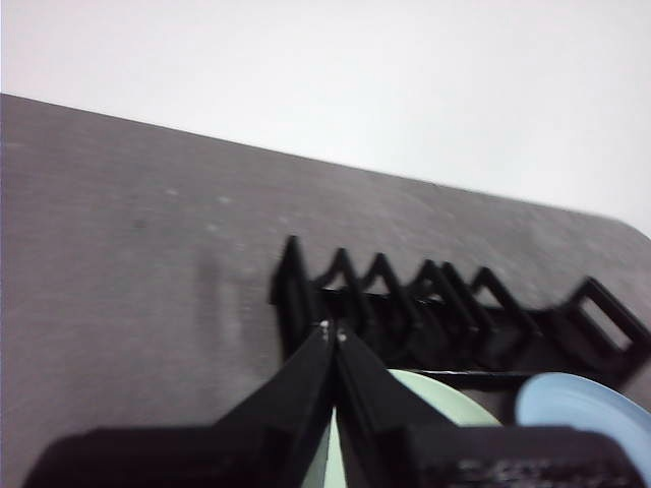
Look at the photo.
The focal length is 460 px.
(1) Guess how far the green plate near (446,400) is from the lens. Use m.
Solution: 0.413 meters
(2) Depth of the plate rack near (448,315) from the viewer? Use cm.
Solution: 49.4 centimeters
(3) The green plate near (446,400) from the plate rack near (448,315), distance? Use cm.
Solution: 10.5 centimeters
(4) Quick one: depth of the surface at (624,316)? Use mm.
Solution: 543 millimeters
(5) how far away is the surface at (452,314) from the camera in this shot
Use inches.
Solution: 18.0 inches
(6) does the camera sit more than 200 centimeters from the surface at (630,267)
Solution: no
